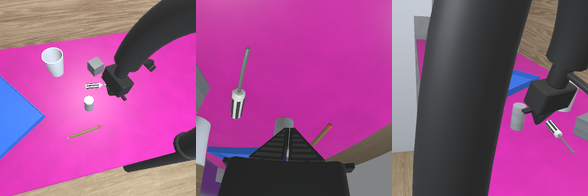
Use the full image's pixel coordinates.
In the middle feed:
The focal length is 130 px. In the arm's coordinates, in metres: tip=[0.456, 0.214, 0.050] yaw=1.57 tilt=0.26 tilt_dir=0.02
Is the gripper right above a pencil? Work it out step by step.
Pencil: pixel (322, 133)
Spot straight below the gripper: (292, 94)
Error right in the picture ≈ 0.058 m
Error up in the picture ≈ -0.109 m
Picture right, in the arm's axes = (cos(yaw), sin(yaw)) = (cos(1.57), sin(1.57)) = (0.001, 1.000)
Picture up, in the arm's axes = (-sin(yaw), cos(yaw)) = (-1.000, 0.001)
Move = error right * picture right + error up * picture up = 0.058 * (0.001, 1.000) + (-0.109) * (-1.000, 0.001) = (0.109, 0.058) m
Target = tip + move = (0.456, 0.214) + (0.109, 0.058) = (0.565, 0.272) m
Length of the move = sqrt(0.109^2 + 0.058^2) = 0.123 m
Lined up (within 0.02 m)? 0.123 >= 0.02, so no
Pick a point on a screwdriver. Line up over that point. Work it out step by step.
Screwdriver: pixel (239, 93)
Spot straight below the gripper: (292, 94)
Error right in the picture ≈ -0.067 m
Error up in the picture ≈ 0.013 m
Picture right, in the arm's axes = (cos(yaw), sin(yaw)) = (cos(1.57), sin(1.57)) = (0.001, 1.000)
Picture up, in the arm's axes = (-sin(yaw), cos(yaw)) = (-1.000, 0.001)
Move = error right * picture right + error up * picture up = -0.067 * (0.001, 1.000) + 0.013 * (-1.000, 0.001) = (-0.013, -0.067) m
Target = tip + move = (0.456, 0.214) + (-0.013, -0.067) = (0.443, 0.147) m
Length of the move = sqrt((-0.013)^2 + (-0.067)^2) = 0.068 m
Lined up to begin with (within 0.02 m)? 0.068 >= 0.02, so no
